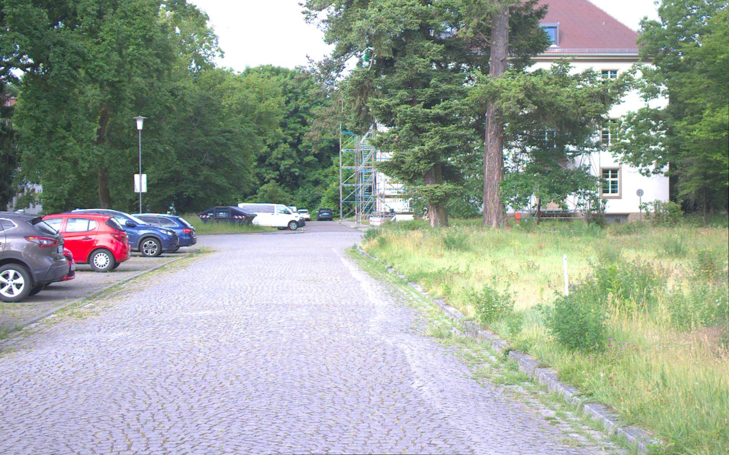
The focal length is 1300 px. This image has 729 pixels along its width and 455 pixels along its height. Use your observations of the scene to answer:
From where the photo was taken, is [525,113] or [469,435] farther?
[525,113]

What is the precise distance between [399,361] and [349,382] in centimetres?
172

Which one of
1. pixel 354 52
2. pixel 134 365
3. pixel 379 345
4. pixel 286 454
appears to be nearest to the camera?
pixel 286 454

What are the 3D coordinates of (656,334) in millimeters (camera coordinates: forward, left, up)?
(13064, -2956, -1111)

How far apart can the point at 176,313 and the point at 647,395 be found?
11576mm

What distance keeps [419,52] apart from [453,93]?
93.2 inches

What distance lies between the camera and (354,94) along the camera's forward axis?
57.6m

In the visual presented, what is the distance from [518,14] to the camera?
180 feet

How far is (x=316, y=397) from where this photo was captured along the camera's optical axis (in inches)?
418

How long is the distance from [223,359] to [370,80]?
1691 inches

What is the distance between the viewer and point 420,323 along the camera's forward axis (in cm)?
1829

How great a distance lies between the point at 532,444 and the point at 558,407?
6.40 feet

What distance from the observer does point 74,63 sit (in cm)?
6107

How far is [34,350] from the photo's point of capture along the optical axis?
1522cm

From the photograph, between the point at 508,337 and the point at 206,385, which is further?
the point at 508,337

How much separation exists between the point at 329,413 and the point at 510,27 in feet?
152

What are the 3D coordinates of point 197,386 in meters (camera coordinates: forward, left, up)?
(11.25, 1.42, -1.40)

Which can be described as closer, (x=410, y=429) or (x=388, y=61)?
(x=410, y=429)

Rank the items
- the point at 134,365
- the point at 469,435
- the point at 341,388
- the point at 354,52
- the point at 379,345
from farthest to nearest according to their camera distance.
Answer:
the point at 354,52, the point at 379,345, the point at 134,365, the point at 341,388, the point at 469,435

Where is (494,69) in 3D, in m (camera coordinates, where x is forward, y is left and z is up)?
(59.04, -6.02, 6.91)

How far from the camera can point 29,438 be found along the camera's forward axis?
8876 mm

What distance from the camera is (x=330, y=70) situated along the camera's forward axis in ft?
197

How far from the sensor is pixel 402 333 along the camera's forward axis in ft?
55.1
